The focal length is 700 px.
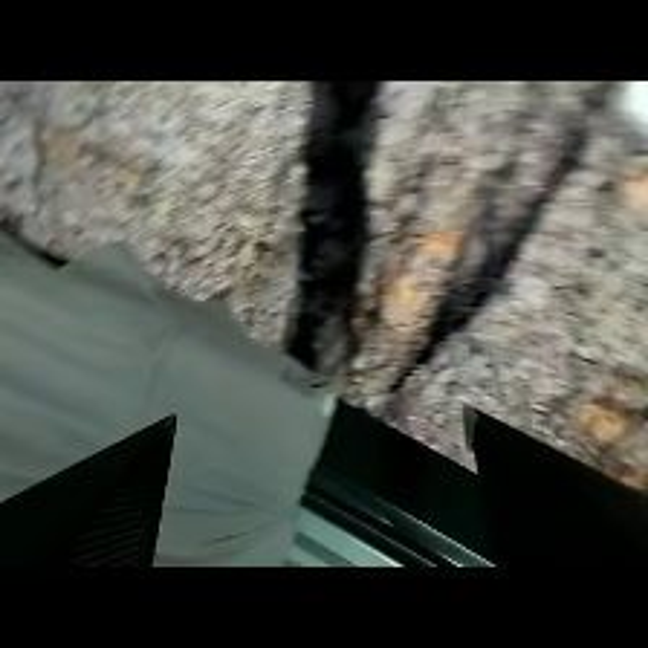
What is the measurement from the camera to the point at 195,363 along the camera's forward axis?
414mm

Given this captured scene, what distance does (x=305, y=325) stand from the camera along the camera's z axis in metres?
0.394

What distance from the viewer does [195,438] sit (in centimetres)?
41.6

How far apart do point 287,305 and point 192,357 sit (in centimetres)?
6.7

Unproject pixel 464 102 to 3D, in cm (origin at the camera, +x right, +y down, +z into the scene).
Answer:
(7.6, -10.9, 32.8)

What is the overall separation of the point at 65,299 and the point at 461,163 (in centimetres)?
25.2

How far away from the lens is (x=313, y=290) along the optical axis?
387mm

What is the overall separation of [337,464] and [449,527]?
0.072 metres

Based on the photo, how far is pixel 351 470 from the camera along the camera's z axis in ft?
1.307

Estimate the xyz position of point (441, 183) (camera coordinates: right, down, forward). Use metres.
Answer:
(0.067, -0.073, 0.336)

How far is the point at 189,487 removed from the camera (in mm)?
418

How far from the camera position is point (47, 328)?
0.434 m

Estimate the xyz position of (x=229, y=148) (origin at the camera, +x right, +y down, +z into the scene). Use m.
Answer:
(-0.041, -0.105, 0.392)

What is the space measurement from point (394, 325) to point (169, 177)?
0.159 m

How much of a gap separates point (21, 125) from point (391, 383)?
0.277m

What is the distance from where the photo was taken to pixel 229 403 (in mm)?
410

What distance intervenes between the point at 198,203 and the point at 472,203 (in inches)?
6.29

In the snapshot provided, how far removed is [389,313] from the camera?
1.220 feet
